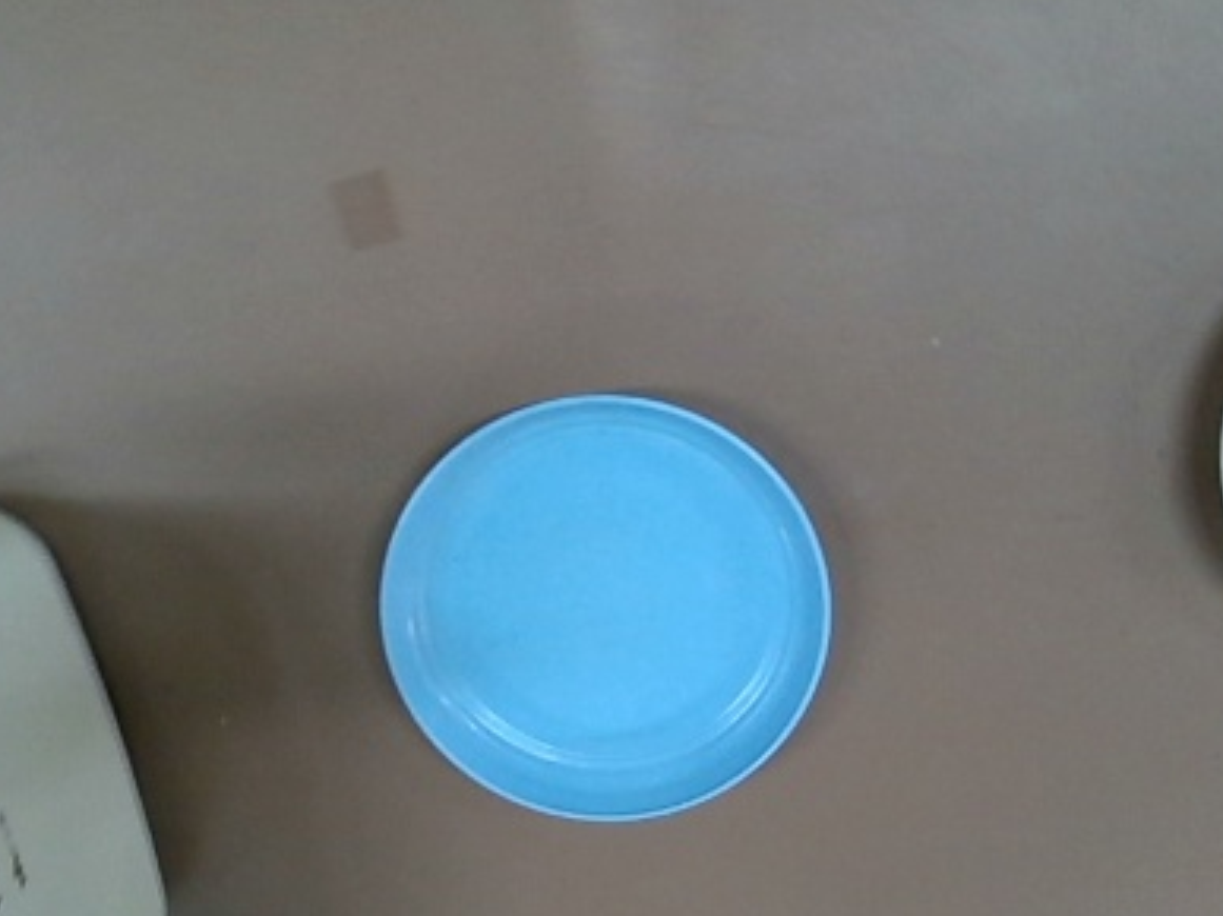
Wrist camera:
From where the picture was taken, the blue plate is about 55.6 centimeters away.
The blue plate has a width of 20.0 centimeters.
